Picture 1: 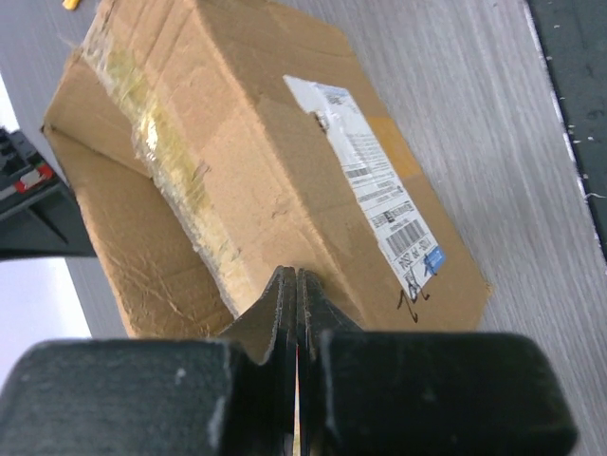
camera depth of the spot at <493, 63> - 0.24 metres
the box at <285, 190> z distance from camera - 0.15 metres
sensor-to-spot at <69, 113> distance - 0.23 metres
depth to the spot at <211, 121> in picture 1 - 0.16 metres
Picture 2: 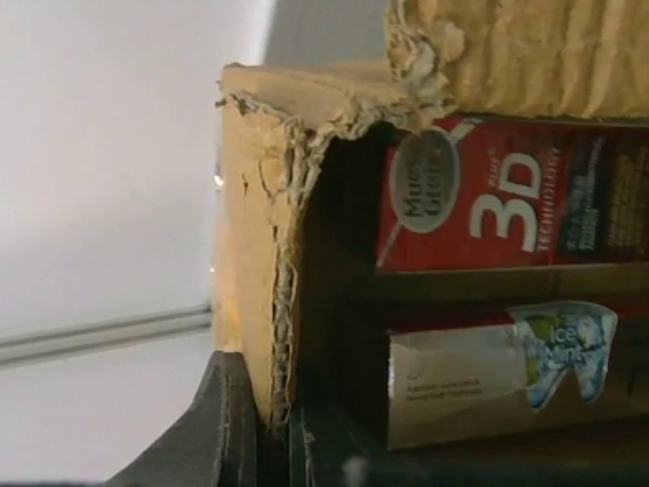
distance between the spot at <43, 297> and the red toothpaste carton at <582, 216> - 0.69 metres
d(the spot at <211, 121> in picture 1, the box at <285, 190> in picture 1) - 0.05 metres
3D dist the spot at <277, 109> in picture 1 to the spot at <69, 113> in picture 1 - 0.15 metres
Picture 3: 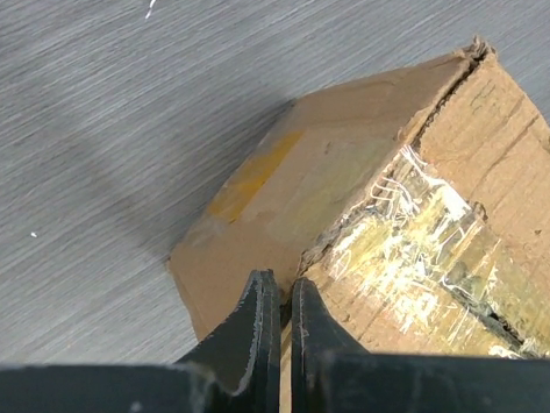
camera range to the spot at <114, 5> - 0.28 metres
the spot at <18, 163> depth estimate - 0.27 metres
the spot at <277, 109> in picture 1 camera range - 0.16 metres
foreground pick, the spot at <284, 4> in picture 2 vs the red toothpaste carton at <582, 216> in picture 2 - the red toothpaste carton at <582, 216> in picture 2
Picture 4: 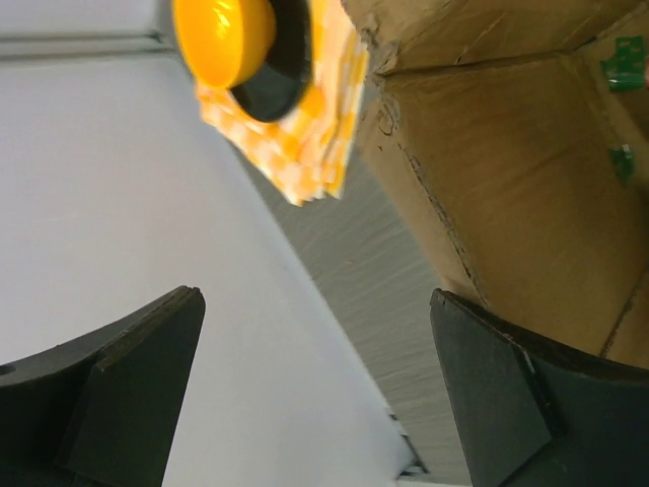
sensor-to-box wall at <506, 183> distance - 0.14 metres
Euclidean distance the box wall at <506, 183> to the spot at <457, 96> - 0.04 metres
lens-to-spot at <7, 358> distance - 0.38 metres
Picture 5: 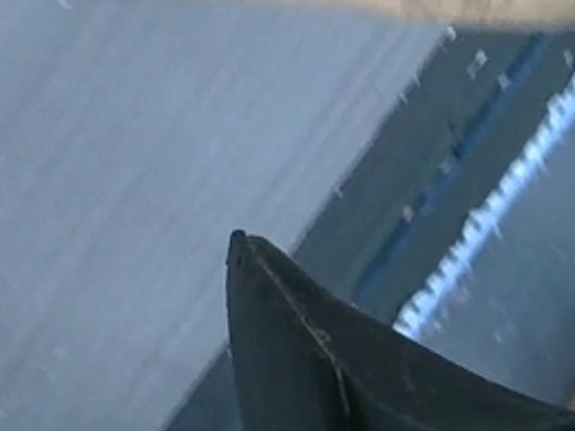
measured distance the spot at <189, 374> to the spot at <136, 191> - 0.11 metres
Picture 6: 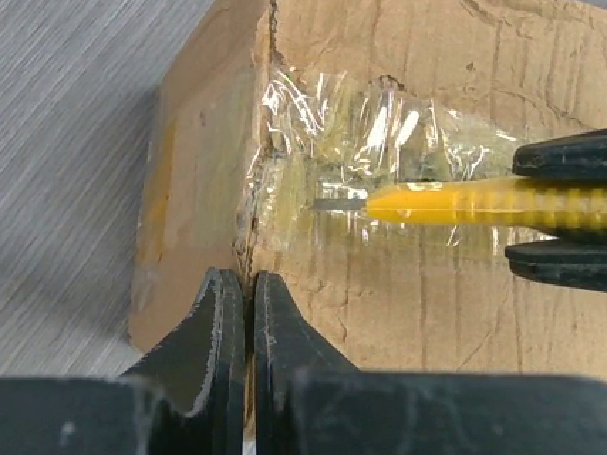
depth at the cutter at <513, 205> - 0.11 metres
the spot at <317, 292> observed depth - 0.15 metres
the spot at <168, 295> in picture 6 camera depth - 0.21 metres
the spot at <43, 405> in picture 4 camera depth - 0.06 metres
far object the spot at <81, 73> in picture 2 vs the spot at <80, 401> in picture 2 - the spot at <80, 401> in picture 2
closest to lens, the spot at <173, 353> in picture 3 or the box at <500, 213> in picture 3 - the box at <500, 213> in picture 3
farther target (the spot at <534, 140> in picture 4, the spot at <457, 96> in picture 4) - the spot at <534, 140> in picture 4
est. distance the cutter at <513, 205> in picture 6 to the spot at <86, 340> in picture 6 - 0.24 metres
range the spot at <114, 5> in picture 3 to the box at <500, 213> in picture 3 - 0.25 metres
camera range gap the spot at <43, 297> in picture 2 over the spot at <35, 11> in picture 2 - 0.19 metres
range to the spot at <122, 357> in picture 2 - 0.82 metres
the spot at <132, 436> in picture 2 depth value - 0.73 metres
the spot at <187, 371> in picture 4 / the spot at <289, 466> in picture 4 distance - 0.39 metres
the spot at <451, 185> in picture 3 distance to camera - 0.16 metres
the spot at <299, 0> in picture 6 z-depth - 0.16 metres
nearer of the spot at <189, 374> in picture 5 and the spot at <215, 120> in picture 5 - the spot at <215, 120> in picture 5
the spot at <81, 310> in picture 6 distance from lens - 0.29 metres
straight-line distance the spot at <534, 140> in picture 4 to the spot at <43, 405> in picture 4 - 0.18 metres
